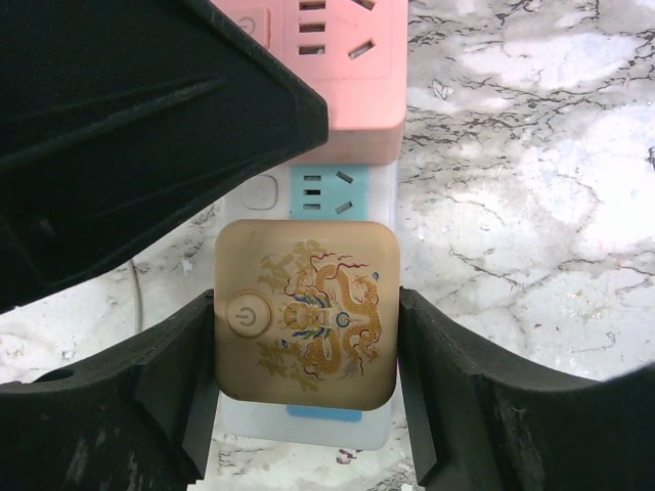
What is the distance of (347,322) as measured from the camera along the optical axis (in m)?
0.12

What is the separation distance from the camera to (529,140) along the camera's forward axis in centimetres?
18.8

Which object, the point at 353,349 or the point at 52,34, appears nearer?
the point at 52,34

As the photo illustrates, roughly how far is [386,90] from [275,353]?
0.266 feet

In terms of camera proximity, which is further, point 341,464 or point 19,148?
point 341,464

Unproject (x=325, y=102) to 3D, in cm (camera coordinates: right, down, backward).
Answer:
(-0.1, -4.1, -11.2)

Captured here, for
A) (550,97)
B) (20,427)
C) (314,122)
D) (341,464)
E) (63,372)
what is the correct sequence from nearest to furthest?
(20,427)
(63,372)
(314,122)
(550,97)
(341,464)

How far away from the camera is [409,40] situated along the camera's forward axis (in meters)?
0.20

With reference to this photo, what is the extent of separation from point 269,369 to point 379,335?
0.111 feet

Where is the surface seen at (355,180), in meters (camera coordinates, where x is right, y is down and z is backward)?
(0.009, -0.023, -0.138)

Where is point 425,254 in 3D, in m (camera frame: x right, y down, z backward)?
(0.047, 0.003, -0.199)

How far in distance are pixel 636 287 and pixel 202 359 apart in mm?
190

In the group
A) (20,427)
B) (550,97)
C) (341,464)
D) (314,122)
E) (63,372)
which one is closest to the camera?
(20,427)

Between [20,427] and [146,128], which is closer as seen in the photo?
[20,427]

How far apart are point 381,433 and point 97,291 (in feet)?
0.59

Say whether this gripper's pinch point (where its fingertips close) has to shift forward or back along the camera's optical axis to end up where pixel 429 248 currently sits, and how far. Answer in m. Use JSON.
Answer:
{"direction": "forward", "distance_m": 0.049}

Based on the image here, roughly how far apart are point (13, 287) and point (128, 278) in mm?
175

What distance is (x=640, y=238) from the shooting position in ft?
0.59

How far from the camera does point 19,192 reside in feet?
0.23

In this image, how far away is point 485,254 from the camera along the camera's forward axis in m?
0.19

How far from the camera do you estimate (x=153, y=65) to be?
76mm

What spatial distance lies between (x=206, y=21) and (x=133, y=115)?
23mm

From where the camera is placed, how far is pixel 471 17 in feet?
0.62

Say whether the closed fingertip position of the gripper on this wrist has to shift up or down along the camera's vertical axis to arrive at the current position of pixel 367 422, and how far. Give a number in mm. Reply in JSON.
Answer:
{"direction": "down", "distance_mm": 48}

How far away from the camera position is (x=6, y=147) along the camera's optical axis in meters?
0.07

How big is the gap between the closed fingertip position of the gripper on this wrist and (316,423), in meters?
0.05

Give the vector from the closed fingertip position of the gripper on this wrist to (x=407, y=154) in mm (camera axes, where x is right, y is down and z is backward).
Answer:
(44, -66, -49)
